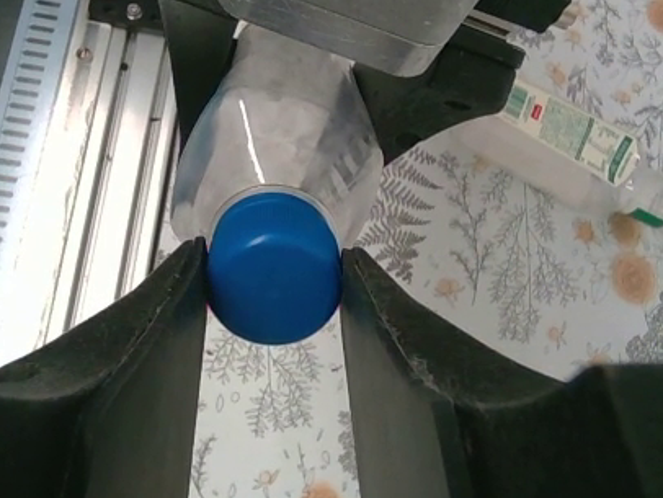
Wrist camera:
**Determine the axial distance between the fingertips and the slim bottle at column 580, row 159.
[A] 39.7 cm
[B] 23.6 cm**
B

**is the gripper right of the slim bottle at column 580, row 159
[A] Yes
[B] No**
B

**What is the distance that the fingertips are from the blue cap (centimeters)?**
1.2 cm.

